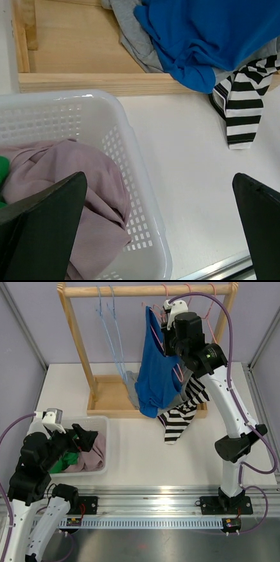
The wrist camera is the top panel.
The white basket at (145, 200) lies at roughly 30.5 cm from the camera.
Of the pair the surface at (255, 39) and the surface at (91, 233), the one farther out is the surface at (255, 39).
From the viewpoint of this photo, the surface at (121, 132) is 33.4 cm away.
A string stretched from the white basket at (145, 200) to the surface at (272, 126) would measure 42.3 cm.
